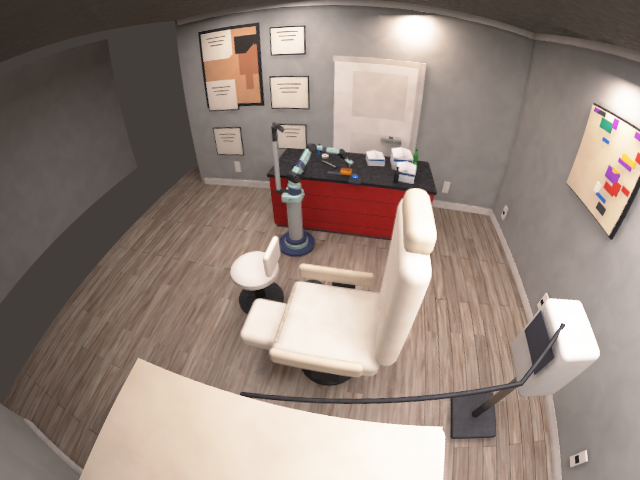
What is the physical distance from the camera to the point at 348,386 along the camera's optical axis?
7.595 feet

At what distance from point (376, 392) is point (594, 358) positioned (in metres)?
1.775

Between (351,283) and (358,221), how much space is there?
151.5 centimetres

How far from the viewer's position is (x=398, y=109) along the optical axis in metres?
3.581

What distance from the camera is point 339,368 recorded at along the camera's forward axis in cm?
167.9

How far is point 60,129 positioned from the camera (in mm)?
3549

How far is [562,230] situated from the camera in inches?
88.93

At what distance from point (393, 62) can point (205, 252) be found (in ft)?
11.494

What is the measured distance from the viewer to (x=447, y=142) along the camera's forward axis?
3.763 meters

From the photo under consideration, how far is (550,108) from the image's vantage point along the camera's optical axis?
2401 millimetres

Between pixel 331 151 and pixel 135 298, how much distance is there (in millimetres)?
2935

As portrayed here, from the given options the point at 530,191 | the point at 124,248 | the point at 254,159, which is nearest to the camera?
the point at 530,191

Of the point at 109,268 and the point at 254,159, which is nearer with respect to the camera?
the point at 109,268

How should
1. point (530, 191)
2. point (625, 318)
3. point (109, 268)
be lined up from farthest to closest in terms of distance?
point (109, 268) → point (530, 191) → point (625, 318)

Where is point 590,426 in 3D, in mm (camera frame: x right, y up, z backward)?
(2127, -1467, -1219)

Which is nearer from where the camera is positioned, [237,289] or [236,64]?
[237,289]

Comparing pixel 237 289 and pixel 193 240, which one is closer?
pixel 237 289

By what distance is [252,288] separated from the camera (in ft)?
8.545

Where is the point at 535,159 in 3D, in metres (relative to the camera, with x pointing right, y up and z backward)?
(2.700, 1.009, -2.850)

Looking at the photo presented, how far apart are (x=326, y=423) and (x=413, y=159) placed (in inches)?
135.99

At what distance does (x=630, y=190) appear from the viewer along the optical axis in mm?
1237

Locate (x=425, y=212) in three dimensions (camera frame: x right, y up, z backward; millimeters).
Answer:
(503, 131, -1320)

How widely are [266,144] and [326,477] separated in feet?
14.320
